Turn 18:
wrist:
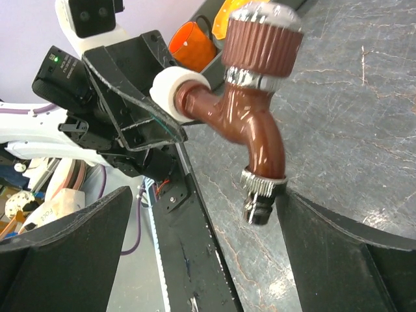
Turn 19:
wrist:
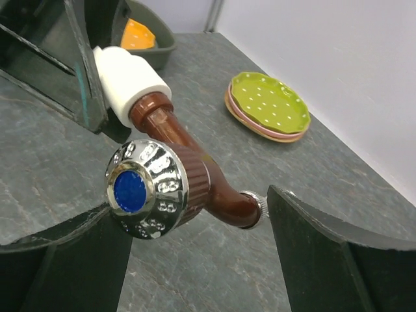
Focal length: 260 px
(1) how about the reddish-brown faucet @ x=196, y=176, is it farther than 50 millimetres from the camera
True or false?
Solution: true
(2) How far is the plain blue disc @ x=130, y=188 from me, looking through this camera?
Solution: 97 millimetres
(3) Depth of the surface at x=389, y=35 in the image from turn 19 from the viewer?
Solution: 530 millimetres
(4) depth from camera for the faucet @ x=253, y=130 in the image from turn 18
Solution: 125 millimetres
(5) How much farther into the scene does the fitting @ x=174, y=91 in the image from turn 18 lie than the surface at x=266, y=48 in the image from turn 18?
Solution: 66 millimetres
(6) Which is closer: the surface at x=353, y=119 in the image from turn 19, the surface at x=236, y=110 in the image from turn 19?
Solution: the surface at x=236, y=110 in the image from turn 19
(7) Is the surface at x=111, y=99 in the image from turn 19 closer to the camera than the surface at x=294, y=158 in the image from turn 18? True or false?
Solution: true
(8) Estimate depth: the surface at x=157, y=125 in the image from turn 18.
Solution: 226 millimetres
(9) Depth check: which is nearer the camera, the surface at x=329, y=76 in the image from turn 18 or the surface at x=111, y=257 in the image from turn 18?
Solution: the surface at x=111, y=257 in the image from turn 18
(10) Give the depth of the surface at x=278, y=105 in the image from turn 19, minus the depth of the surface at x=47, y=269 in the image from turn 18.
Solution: 514 millimetres
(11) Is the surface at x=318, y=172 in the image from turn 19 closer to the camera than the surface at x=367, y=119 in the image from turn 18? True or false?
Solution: false
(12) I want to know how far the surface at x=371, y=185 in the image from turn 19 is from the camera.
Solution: 555 millimetres
